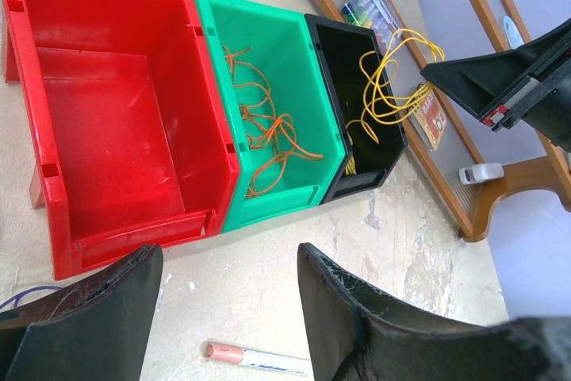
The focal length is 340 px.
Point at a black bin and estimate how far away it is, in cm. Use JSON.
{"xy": [342, 40], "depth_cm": 37.2}
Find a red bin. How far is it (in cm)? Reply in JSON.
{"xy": [106, 59], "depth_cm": 27.9}
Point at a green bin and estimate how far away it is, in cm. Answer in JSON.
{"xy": [244, 24], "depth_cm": 29.3}
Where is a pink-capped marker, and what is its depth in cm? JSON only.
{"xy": [228, 353], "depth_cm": 27.9}
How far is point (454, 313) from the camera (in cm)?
52.6
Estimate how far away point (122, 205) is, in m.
0.263
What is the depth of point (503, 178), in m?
0.613
